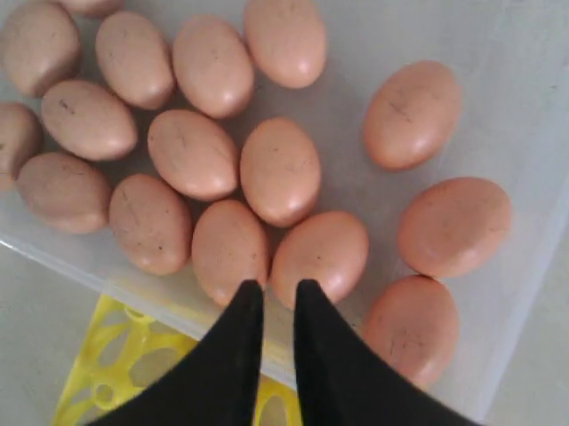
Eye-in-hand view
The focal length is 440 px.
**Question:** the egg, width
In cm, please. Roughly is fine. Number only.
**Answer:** 4

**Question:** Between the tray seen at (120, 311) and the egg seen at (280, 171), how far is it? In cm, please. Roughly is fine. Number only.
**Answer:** 12

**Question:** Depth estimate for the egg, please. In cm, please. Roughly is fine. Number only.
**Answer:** 21

